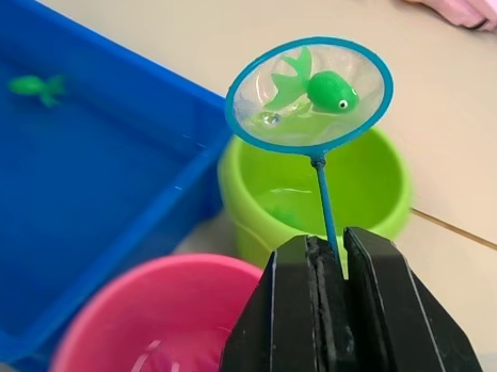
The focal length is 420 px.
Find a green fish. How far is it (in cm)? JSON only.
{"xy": [331, 91], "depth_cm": 18.3}
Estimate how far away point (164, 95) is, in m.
0.28
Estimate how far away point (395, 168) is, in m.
0.26
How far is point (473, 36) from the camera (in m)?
0.55
